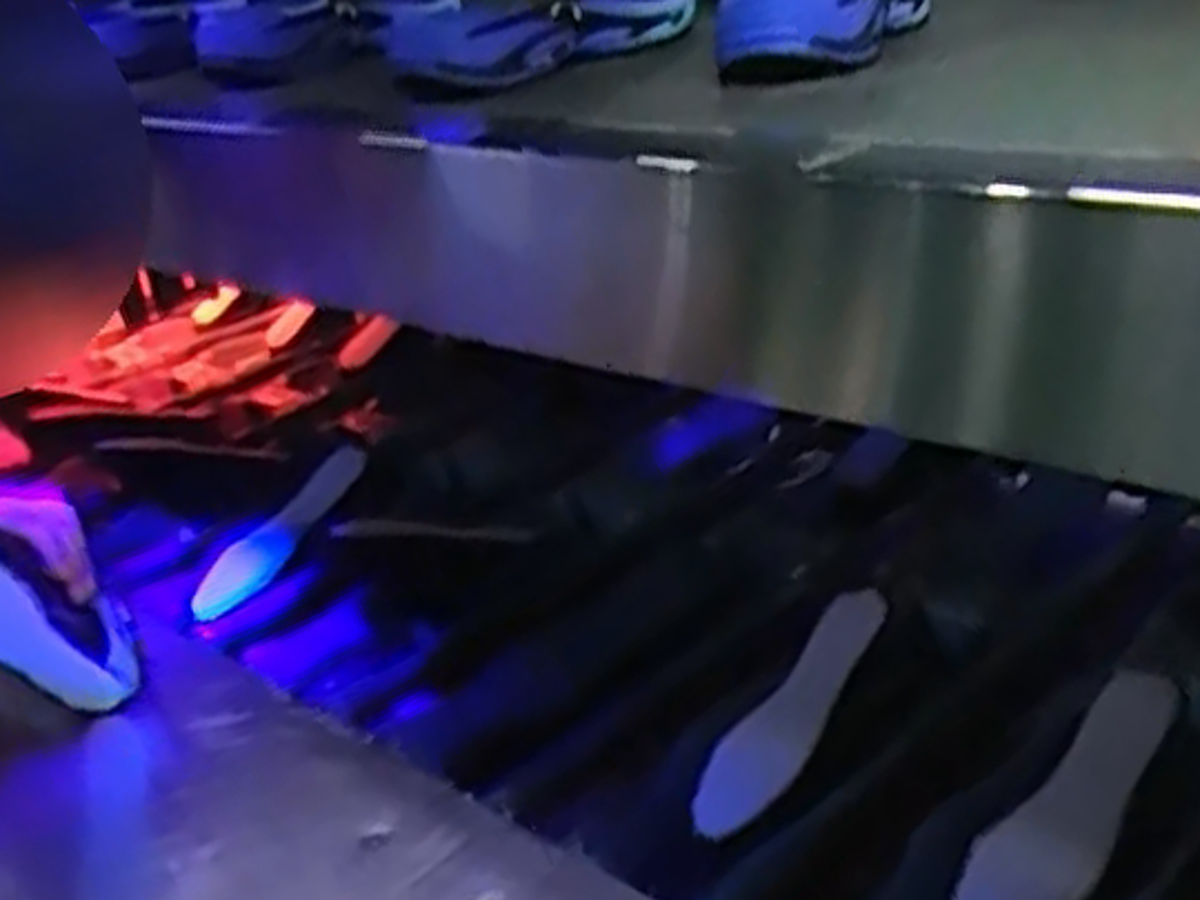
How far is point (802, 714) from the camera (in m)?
0.94
